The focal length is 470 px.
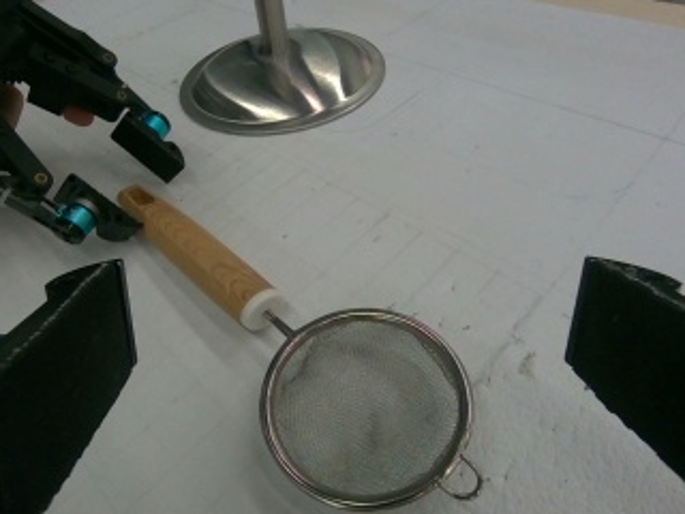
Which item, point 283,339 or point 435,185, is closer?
point 283,339

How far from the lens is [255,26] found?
397 millimetres

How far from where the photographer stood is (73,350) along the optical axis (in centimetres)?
6.7

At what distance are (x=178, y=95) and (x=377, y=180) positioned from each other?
0.579ft

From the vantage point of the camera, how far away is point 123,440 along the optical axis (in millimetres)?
164

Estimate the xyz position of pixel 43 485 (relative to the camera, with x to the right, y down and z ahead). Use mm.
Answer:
(-41, 31, 60)

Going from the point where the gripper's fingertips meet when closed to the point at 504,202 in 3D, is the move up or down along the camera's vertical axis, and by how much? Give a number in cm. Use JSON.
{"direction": "up", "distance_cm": 3.3}

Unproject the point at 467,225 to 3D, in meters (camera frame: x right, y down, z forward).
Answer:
(0.058, -0.015, 0.226)

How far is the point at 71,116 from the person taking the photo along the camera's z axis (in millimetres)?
241

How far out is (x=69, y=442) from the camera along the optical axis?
6.6cm

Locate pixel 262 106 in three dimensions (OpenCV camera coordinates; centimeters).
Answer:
(-5.3, -9.8, 29.9)

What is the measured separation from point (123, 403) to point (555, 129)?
0.260 m

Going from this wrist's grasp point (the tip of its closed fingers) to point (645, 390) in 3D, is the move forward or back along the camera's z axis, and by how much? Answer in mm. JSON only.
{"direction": "back", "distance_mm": 32}

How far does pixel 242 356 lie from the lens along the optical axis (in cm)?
18.6

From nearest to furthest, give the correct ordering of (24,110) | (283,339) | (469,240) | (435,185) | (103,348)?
(103,348), (283,339), (469,240), (435,185), (24,110)

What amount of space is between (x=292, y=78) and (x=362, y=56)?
0.182ft

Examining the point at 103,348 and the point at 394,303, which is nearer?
the point at 103,348

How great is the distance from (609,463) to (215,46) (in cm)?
38.0

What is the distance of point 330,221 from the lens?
234 mm

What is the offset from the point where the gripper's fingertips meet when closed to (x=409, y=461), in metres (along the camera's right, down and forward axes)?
(0.024, 0.061, 0.044)

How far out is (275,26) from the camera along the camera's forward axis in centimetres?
31.0

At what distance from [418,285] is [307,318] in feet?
0.163

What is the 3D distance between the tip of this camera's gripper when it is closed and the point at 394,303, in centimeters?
9.1

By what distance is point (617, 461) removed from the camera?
0.508 feet

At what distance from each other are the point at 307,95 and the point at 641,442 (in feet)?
0.823

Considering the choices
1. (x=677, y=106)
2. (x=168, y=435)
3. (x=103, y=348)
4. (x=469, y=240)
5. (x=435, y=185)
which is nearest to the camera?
(x=103, y=348)
